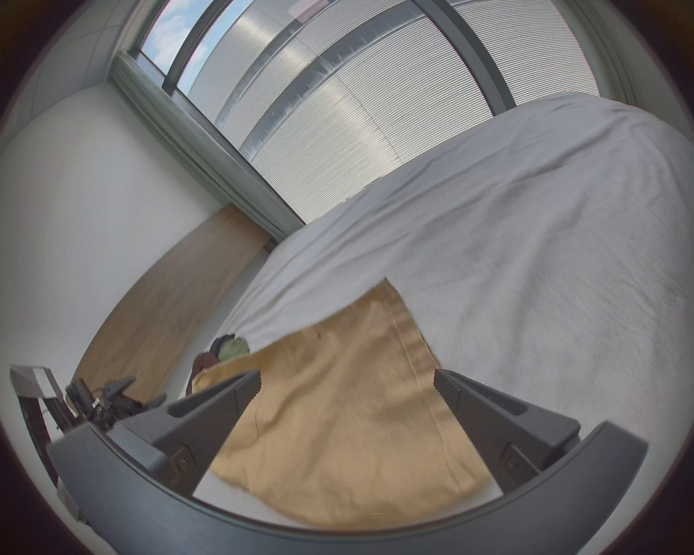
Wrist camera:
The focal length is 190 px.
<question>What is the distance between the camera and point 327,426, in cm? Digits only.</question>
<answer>16.5</answer>
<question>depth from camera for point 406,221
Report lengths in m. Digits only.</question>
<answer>0.369</answer>
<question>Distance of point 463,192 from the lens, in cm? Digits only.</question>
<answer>30.6</answer>
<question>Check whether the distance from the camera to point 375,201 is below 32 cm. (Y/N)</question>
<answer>N</answer>
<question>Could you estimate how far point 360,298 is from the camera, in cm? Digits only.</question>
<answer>27.6</answer>
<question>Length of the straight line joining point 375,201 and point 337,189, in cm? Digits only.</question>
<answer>58.6</answer>
